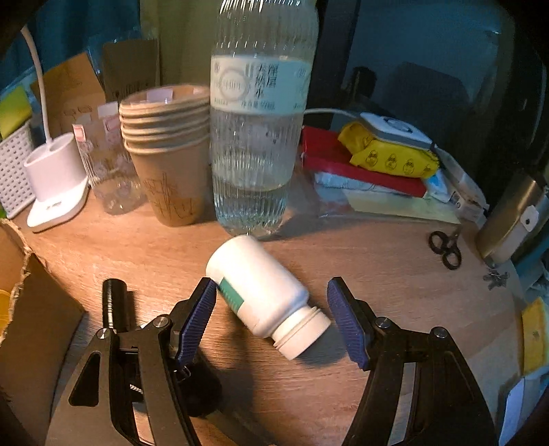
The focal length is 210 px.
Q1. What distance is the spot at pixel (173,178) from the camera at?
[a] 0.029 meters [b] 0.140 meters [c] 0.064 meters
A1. [b]

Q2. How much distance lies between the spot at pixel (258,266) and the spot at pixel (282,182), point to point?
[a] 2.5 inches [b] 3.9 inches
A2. [a]

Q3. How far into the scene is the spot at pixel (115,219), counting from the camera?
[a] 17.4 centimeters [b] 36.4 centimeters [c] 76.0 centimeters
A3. [a]

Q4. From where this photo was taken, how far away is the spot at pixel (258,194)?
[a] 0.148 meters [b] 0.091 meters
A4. [a]

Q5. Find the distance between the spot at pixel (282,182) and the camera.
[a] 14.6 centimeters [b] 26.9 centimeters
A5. [a]

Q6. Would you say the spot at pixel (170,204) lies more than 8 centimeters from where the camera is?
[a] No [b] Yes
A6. [b]

